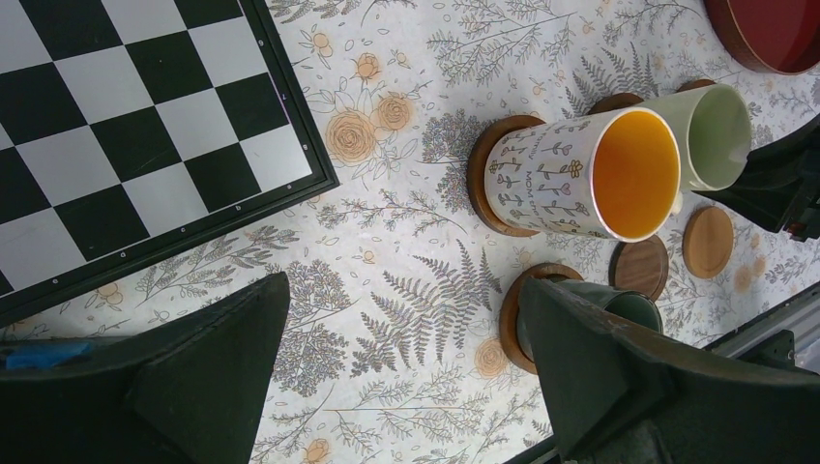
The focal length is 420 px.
Which is nearer to the fingers' tips: the coaster at (639, 265) or the chessboard at (161, 142)?
Answer:
The chessboard is nearer.
